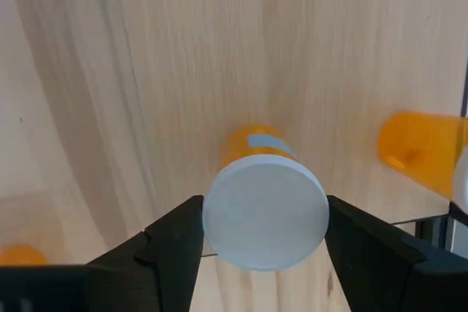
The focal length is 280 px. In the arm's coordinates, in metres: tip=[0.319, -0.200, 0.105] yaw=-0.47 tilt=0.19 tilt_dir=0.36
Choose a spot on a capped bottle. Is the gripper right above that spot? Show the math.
Capped bottle: pixel (265, 208)
Going straight down, the gripper lands at: (266, 205)
Gap right in the image ≈ -0.003 m
Gap up in the image ≈ 0.004 m
Image right, in the arm's axes = (cos(yaw), sin(yaw)) = (cos(-0.47), sin(-0.47)) = (0.892, -0.453)
Image up, in the arm's axes = (-sin(yaw), cos(yaw)) = (0.453, 0.892)
Move = gap right · image right + gap up · image up = -0.003 · (0.892, -0.453) + 0.004 · (0.453, 0.892) = (-0.001, 0.005) m
Goal = tip + move = (0.319, -0.200) + (-0.001, 0.005) = (0.318, -0.195) m
Length of the move = √((-0.001)² + 0.005²) = 0.005 m
Lined up (within 0.02 m)? 0.005 < 0.02, so yes
